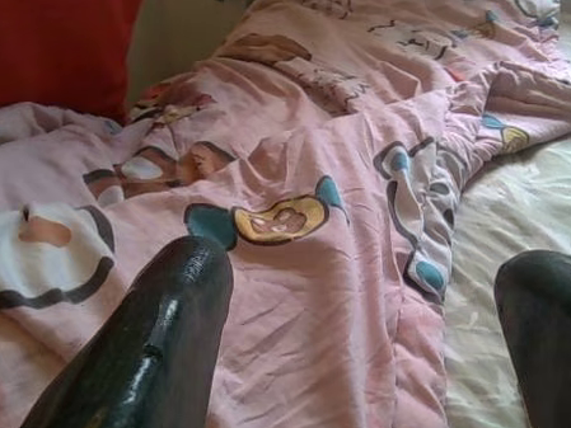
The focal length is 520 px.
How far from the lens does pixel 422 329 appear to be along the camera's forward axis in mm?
375

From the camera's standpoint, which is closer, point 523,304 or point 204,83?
point 523,304

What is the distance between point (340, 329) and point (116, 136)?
44.3cm

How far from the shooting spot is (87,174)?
0.500 metres

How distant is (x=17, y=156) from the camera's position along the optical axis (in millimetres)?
471

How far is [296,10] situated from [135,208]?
32.24 inches

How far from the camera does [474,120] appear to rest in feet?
2.071

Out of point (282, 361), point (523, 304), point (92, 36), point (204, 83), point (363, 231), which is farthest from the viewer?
point (204, 83)

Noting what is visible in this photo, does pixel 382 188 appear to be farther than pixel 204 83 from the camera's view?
No

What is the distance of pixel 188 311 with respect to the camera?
7.8 centimetres

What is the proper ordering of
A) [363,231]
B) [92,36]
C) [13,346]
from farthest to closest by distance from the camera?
[92,36] → [363,231] → [13,346]

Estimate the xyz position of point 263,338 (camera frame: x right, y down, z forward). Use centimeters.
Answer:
(-1.4, 8.1, 33.1)

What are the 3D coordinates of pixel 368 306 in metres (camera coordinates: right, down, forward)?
(0.061, 0.069, 0.372)

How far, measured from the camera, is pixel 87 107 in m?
0.708

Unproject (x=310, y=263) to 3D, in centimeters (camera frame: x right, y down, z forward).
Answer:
(1.9, 3.7, 37.6)

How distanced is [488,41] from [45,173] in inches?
35.97

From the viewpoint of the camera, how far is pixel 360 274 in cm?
39.0

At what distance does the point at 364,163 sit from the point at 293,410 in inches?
10.79

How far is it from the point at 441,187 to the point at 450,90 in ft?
0.759

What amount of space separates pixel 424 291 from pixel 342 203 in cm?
10.1

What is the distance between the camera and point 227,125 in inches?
24.94

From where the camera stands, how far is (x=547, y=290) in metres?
0.080
